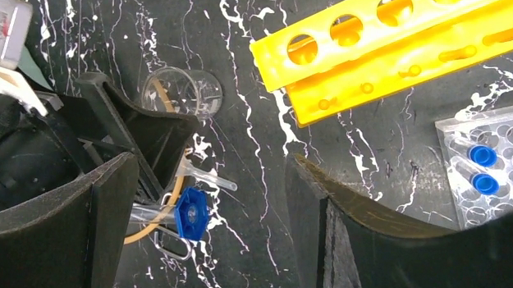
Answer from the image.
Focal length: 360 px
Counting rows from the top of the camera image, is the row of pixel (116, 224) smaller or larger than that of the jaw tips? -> The row number is larger for pixel (116, 224).
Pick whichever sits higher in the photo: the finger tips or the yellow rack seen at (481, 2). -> The yellow rack seen at (481, 2) is higher in the photo.
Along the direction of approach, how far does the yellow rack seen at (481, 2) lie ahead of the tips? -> The yellow rack seen at (481, 2): 4.1 in.
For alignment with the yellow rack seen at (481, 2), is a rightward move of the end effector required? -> Yes.
